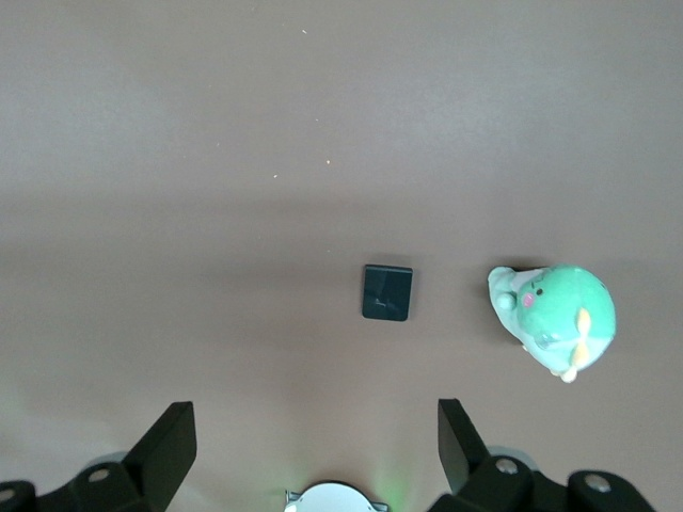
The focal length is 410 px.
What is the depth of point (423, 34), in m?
0.546
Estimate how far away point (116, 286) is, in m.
0.699
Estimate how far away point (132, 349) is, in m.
0.727
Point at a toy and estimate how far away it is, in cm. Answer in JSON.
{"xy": [558, 308], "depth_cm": 44.6}
